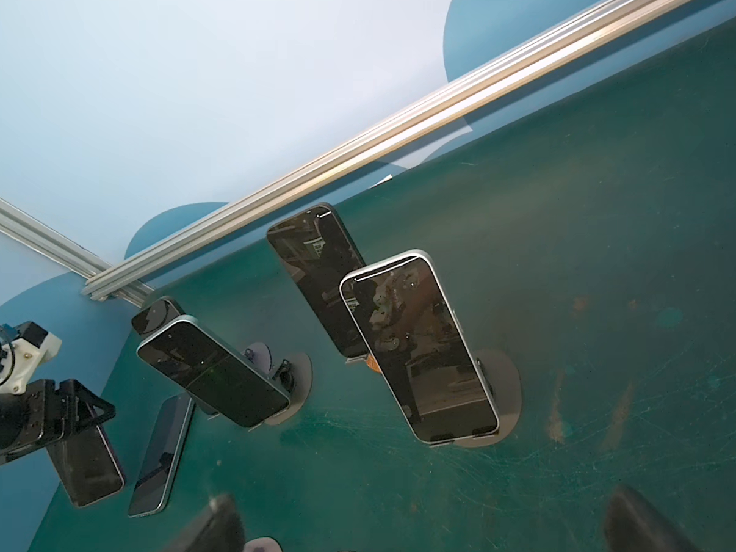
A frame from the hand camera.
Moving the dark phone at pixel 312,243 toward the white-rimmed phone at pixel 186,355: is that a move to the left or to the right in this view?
left
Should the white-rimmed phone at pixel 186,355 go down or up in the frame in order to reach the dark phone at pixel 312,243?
up
